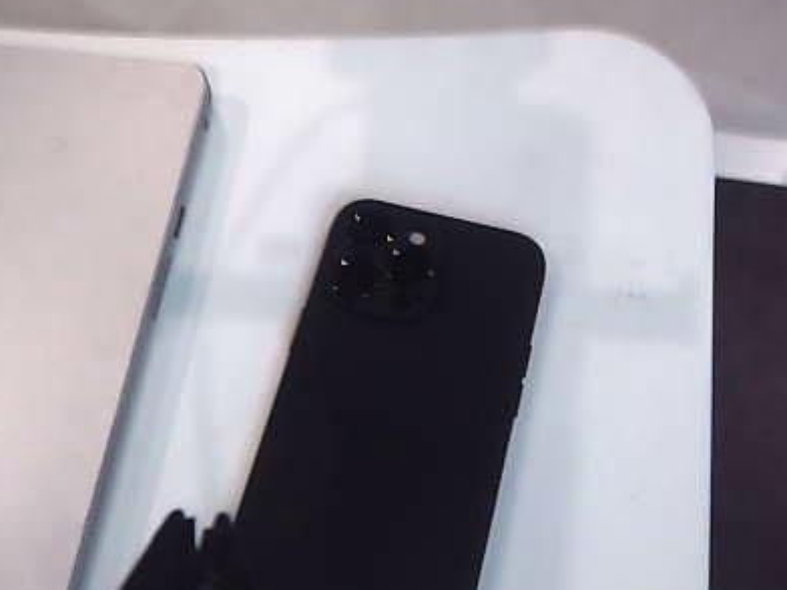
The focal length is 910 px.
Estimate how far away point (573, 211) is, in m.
0.344
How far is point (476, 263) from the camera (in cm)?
33.0
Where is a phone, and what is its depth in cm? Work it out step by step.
Location: (364, 516)
Endpoints: (268, 423), (501, 476)
Span in the image = sqrt((501 - 268)**2 + (476 - 423)**2) = 239 px
Real span ~ 7.8 cm
Depth = focal length * real span / span in the image = 910 * 7.8 / 239 = 29.7 cm
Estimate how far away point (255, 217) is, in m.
0.361
